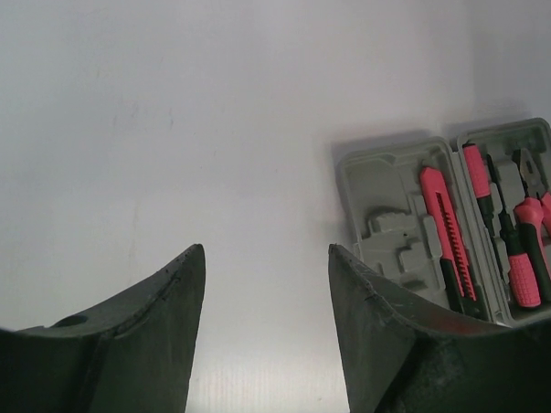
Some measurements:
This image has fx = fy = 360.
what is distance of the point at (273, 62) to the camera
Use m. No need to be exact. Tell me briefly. From the viewpoint of this photo, the point at (273, 62) is 0.35 m away.
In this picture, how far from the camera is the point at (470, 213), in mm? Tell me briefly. Seen from the camera, the point at (470, 213) lies at a depth of 354 mm.
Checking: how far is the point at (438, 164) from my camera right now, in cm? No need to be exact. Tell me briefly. Measured from the camera, the point at (438, 164) is 37 cm away.
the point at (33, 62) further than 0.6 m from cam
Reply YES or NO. NO
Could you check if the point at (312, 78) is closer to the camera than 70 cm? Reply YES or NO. YES
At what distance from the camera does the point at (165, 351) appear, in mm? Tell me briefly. From where the picture was taken, the point at (165, 351) is about 92 mm away.
